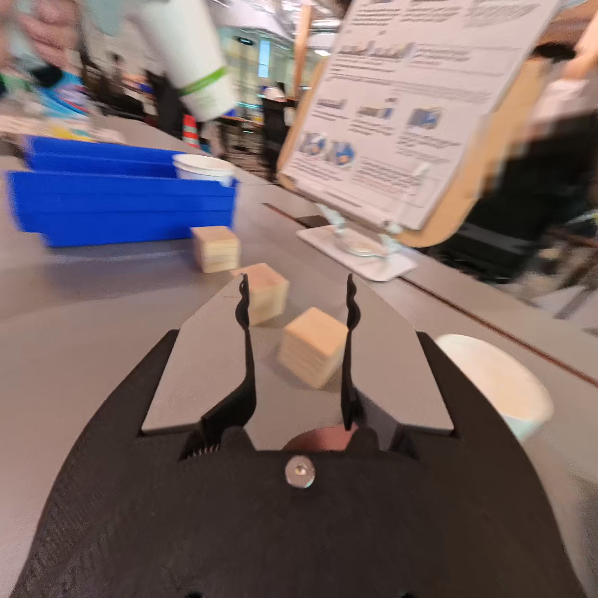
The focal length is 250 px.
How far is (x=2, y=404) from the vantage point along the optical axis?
0.189 meters

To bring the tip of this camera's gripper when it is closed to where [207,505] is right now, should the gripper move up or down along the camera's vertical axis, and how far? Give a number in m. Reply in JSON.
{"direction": "down", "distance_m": 0.052}

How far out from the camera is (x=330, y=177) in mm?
427

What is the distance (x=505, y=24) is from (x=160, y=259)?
53.5 cm

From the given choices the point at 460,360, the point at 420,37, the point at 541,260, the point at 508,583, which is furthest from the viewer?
the point at 541,260

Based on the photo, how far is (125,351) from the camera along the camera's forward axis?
0.804ft

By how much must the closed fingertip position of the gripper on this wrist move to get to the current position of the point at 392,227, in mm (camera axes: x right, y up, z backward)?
(135, 88, -208)

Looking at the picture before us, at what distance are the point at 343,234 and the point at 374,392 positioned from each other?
0.559 meters

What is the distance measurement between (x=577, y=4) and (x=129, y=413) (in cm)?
573.6

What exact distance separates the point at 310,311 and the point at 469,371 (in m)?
0.149

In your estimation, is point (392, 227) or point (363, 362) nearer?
point (363, 362)

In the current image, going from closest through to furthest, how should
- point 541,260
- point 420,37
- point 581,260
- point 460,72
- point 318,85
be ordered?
1. point 460,72
2. point 420,37
3. point 318,85
4. point 541,260
5. point 581,260

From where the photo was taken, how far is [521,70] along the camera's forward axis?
289 mm

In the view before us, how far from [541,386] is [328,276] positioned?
0.317 metres

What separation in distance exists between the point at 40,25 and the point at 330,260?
16.75 inches

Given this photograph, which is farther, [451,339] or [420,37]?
[420,37]

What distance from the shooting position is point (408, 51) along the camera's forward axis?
35.7 cm

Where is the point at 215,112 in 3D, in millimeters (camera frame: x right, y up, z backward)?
(-111, 248, -334)

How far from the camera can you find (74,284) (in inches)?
11.99

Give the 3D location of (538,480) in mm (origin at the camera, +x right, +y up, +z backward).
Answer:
(50, -38, -52)

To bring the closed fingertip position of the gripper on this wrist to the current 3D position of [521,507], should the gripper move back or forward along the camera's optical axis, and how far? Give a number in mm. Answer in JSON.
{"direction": "back", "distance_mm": 104}

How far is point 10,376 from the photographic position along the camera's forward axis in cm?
20.6

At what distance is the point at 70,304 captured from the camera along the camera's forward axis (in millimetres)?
278

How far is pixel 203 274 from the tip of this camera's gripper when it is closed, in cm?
26.0

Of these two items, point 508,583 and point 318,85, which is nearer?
point 508,583

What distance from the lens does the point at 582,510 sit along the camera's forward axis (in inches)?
8.04

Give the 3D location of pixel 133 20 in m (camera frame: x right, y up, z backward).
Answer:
(-0.181, 0.304, -0.274)
